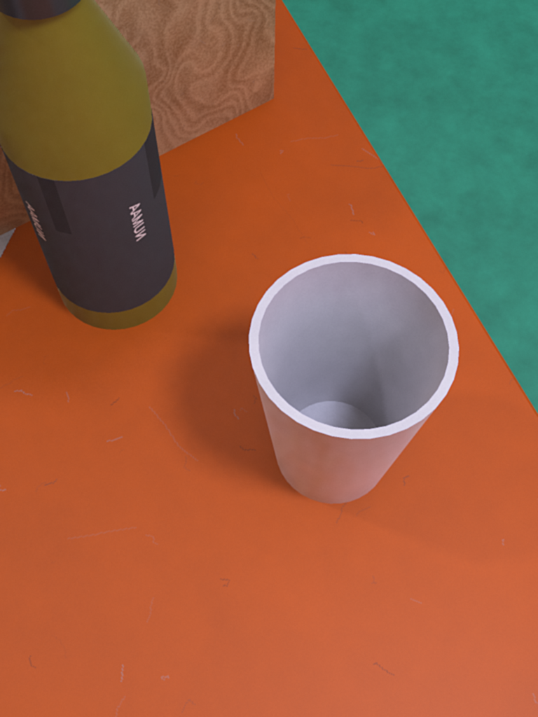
From the look of it, the cup is 0.340 meters from the camera.
The real width of the cup is roughly 0.064 meters.
